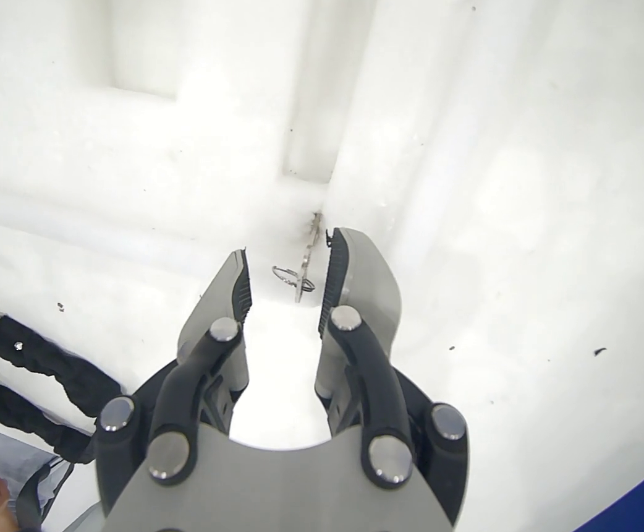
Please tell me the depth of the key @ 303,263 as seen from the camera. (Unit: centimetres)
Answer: 18.4 cm.
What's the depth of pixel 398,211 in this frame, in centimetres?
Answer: Depth: 16.6 cm.
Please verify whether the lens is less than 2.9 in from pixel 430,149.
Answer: No.
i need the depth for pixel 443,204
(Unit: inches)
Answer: Depth: 6.4 in.
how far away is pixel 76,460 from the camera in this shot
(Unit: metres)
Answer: 0.295 m from the camera.
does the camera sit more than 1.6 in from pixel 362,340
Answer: Yes.
